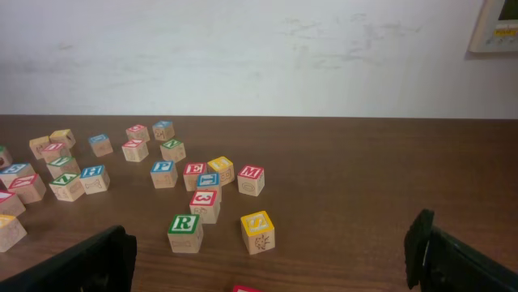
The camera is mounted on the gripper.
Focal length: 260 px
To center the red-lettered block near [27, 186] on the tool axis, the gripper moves 34 cm left and 14 cm down.
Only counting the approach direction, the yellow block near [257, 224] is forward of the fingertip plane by 16 cm.
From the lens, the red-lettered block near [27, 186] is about 38 cm away.
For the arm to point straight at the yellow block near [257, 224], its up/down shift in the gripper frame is 13 cm down.
